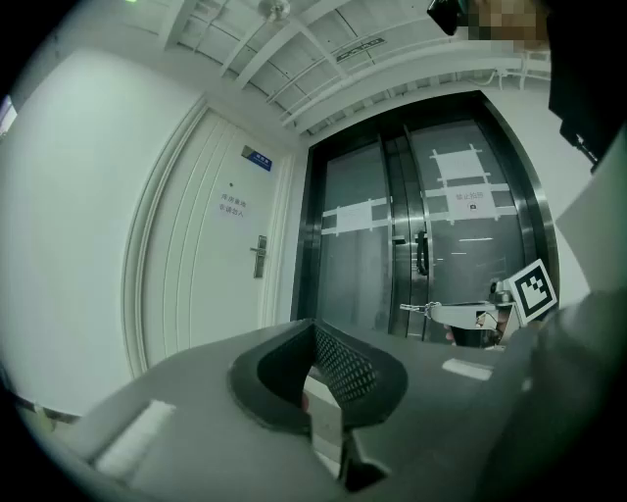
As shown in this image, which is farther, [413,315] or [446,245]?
[413,315]

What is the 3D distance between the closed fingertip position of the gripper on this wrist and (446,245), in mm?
997

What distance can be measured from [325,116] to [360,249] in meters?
1.411

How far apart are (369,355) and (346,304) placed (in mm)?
1133

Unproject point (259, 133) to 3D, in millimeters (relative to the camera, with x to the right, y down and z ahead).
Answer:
(-478, -1011, 1065)

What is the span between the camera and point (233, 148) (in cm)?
93.3

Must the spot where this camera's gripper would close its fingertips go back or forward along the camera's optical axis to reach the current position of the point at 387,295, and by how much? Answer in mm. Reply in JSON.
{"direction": "forward", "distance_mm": 796}

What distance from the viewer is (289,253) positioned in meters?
1.306

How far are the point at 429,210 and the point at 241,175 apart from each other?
4.477ft

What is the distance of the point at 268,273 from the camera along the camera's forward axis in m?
1.136

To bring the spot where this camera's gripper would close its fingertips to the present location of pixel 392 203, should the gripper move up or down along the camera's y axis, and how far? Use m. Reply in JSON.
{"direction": "up", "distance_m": 0.378}

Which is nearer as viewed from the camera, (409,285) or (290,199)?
(409,285)

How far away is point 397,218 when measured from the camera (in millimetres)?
938

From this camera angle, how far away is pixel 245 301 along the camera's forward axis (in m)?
1.002

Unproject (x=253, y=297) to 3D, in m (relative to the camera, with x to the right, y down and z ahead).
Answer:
(-0.462, 0.378, 1.055)

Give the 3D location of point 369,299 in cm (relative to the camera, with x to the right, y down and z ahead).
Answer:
(40.1, 36.4, 98.0)

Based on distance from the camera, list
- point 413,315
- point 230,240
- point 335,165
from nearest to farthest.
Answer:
point 413,315 < point 230,240 < point 335,165

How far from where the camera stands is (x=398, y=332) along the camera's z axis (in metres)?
0.801

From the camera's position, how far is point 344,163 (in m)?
1.370

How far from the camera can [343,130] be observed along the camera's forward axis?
132.8 centimetres

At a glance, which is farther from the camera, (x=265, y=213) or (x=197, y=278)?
(x=265, y=213)

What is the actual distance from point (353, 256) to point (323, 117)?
1.458 meters

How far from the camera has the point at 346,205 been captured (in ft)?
4.158

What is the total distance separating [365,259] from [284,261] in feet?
2.202

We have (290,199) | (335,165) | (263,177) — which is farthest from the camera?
(335,165)

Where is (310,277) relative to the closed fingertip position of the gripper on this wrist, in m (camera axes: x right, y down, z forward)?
(-0.040, 0.226, 1.262)

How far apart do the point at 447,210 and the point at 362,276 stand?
0.737 m
